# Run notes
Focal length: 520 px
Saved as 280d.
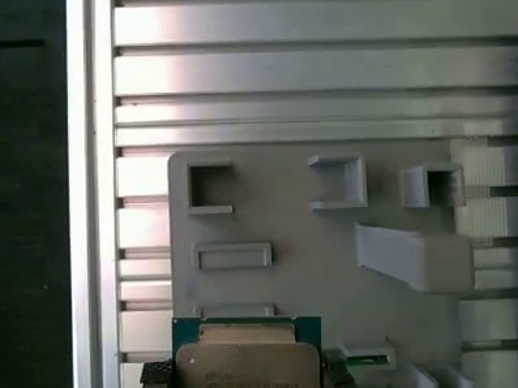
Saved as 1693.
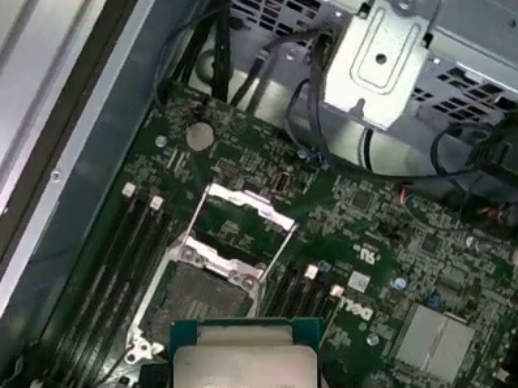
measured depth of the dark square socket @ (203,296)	36.0 cm.
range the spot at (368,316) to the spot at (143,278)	16.1 cm.
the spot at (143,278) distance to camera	35.8 cm.
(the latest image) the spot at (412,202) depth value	38.0 cm.
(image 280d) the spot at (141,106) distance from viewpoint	39.9 cm.
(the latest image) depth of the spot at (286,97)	38.6 cm.
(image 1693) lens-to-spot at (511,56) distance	30.1 cm.
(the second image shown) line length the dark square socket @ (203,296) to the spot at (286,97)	15.7 cm.
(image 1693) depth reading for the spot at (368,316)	37.4 cm.
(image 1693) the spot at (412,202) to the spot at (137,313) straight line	21.0 cm.
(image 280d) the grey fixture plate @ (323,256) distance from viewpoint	40.1 cm.
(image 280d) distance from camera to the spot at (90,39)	39.9 cm.
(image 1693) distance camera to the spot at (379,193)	37.7 cm.
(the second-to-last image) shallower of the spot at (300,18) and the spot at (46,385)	The spot at (300,18).
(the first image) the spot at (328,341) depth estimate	40.0 cm.
